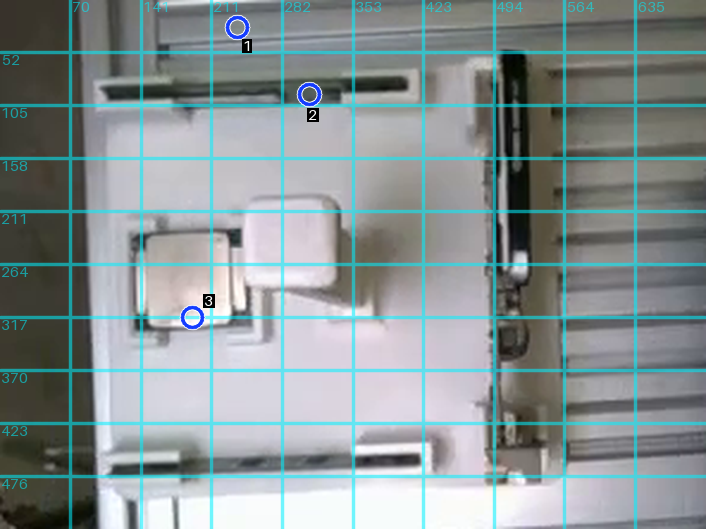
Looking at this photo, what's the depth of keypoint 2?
43.7 cm
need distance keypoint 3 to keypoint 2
11.3 cm
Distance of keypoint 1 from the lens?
47.0 cm
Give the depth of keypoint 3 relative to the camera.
43.5 cm
